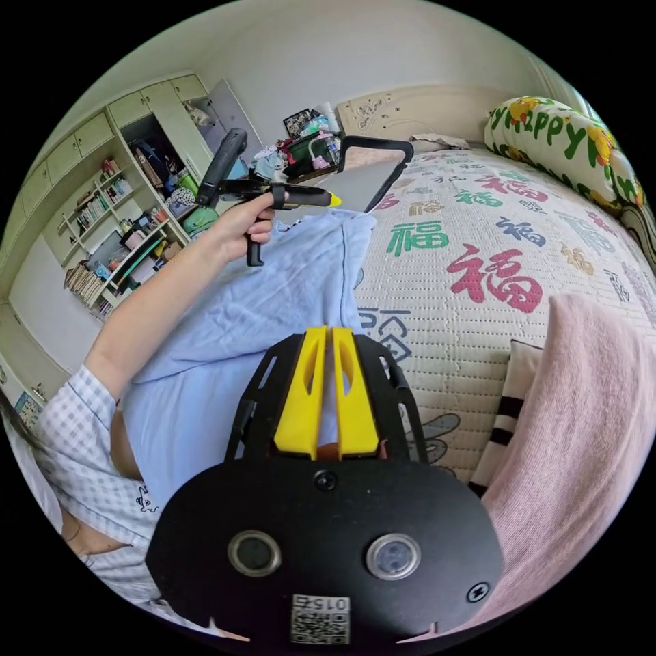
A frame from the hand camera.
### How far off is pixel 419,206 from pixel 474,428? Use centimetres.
About 46.9 centimetres apart.

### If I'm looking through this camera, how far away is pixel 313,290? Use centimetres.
About 25.2 centimetres from the camera.

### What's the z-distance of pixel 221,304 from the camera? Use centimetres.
Close to 36.0 centimetres.

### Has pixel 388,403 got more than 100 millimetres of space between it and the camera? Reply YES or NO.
NO

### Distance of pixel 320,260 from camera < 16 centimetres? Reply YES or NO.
NO

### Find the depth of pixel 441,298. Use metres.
Estimated at 0.205 metres.

